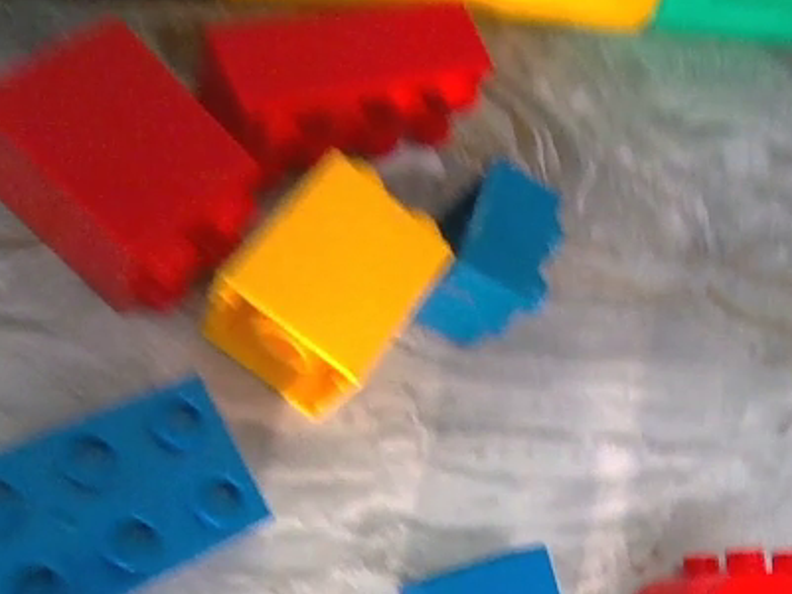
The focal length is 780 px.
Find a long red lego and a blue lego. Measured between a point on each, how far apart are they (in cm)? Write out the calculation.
Long red lego: pixel (103, 152), depth ≈ 13.7 cm
Blue lego: pixel (60, 523), depth ≈ 13.0 cm
Gap across the image ≈ 6.5 cm
Depth gap = 13.7 - 13.0 = 0.7 cm
Straight-line distance = sqrt(gap across the image^2 + depth gap^2) = sqrt(6.5^2 + 0.7^2) = 6.5 cm
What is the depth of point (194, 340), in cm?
16.7
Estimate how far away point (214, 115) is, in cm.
16.3
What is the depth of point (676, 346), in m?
0.232
